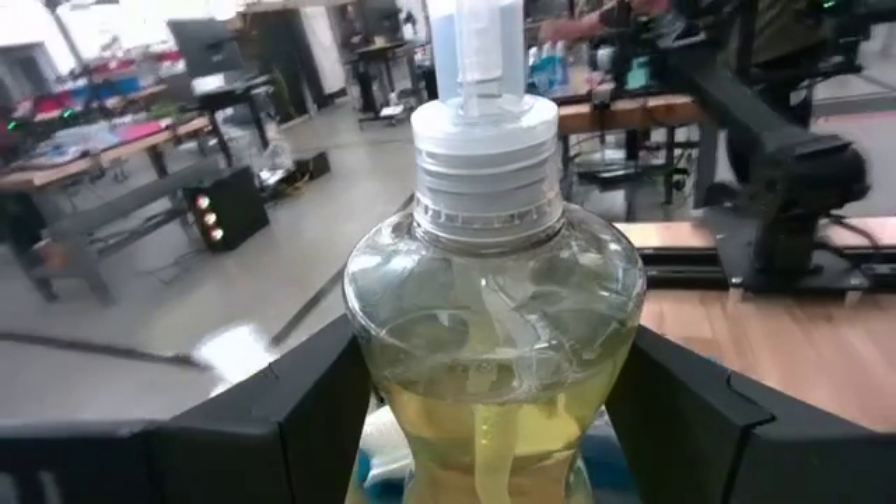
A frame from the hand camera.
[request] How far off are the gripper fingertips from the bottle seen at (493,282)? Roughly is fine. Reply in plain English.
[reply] 0.03 metres away.
